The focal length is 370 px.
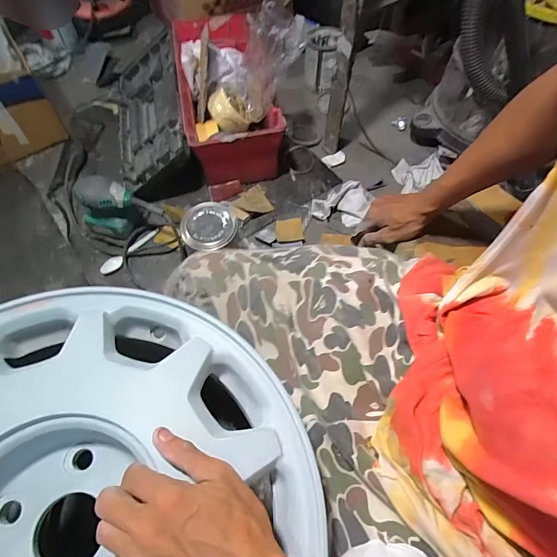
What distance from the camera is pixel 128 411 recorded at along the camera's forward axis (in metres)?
0.338

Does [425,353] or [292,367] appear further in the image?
[292,367]

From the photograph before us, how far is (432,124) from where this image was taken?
915 mm

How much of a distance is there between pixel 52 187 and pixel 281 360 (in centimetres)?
79.7

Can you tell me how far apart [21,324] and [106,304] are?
8.6 cm

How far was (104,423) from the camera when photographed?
0.330m

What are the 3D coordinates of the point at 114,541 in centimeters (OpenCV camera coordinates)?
(-12.2, 19.5, 27.7)

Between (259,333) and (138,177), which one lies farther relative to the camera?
(138,177)

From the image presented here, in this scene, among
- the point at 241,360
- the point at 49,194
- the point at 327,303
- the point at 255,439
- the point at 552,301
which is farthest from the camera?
the point at 49,194

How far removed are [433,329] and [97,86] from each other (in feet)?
3.943

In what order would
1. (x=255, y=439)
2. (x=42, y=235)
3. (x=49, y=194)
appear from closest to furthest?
(x=255, y=439)
(x=42, y=235)
(x=49, y=194)

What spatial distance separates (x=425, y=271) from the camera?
0.435 m

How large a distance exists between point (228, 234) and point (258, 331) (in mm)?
292

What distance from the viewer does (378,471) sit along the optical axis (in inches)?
14.19

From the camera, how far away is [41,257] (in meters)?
0.783

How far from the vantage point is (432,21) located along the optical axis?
1215 mm

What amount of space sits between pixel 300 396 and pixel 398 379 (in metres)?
0.110

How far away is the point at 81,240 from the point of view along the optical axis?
0.823m

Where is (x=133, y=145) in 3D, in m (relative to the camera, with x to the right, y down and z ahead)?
(-0.353, -0.323, 0.910)

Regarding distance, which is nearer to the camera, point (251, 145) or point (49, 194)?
point (251, 145)

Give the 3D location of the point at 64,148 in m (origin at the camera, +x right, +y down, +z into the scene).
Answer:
(-0.531, -0.324, 0.931)

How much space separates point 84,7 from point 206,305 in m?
1.229

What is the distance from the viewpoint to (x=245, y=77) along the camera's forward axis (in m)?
0.978
